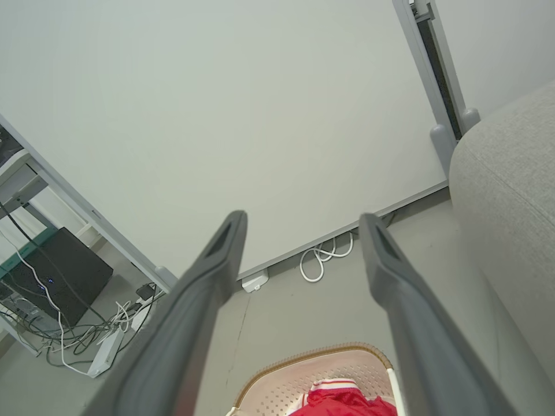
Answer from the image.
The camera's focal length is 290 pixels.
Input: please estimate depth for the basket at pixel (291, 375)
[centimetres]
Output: 51.3 centimetres
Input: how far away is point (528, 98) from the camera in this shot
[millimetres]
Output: 358 millimetres
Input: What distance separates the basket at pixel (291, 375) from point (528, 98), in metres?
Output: 0.590 metres
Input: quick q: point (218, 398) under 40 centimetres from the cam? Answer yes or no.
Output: no
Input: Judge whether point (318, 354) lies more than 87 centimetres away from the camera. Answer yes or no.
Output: no
